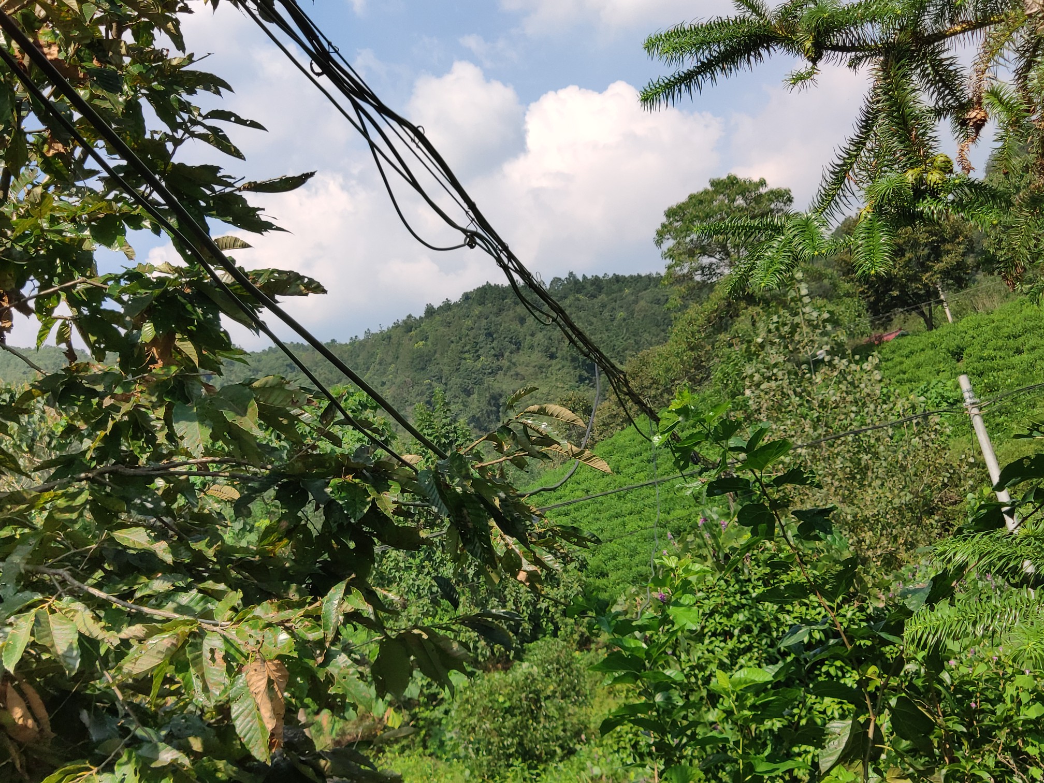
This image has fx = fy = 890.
Input: If I'm looking through this camera, how far away is the insect-eaten leaf seen at (269, 695) in m?
Output: 1.41 m.
Input: How much distance separates the camera from the twig seen at (119, 602) in m?
Output: 1.57 m.
Input: What's the camera's distance to the spot at pixel (682, 45) in m?
Output: 1.86 m.
Input: Range to the spot at pixel (822, 34) in m?
Output: 1.75 m.
Input: How much distance separates the camera from the spot at pixel (993, 9) in m?
Output: 1.77 m.
